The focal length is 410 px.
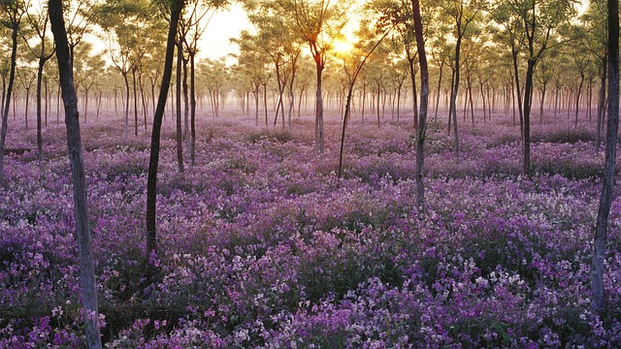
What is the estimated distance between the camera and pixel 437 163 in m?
19.0

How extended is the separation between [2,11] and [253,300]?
1632 cm

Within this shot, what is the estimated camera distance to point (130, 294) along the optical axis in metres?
7.21

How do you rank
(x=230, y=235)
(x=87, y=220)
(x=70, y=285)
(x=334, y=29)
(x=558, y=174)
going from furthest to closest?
(x=334, y=29) → (x=558, y=174) → (x=230, y=235) → (x=70, y=285) → (x=87, y=220)

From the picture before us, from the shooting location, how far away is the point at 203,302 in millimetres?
6555

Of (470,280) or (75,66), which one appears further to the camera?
(75,66)

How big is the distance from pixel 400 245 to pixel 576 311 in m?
3.17

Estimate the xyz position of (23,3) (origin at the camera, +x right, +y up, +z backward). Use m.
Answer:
(-10.78, 6.44, -15.33)

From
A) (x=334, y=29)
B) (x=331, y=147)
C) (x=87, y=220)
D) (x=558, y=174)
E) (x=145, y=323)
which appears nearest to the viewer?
(x=87, y=220)

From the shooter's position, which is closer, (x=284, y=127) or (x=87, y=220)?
(x=87, y=220)

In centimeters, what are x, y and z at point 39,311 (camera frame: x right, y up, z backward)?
(-397, -201, -598)

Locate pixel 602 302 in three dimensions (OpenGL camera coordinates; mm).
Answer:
(3865, -1704, -5406)

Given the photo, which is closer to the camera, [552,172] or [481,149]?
[552,172]

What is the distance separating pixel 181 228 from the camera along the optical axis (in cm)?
957

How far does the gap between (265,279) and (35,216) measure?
833 centimetres

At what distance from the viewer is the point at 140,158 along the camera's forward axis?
19469mm

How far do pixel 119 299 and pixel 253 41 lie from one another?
1176 inches

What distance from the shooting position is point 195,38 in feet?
58.4

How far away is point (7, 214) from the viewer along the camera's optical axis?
1124 cm

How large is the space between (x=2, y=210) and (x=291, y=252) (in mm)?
9054

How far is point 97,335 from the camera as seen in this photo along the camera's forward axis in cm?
468

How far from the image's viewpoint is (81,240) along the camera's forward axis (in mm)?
4422

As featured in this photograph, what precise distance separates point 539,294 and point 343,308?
2819 millimetres
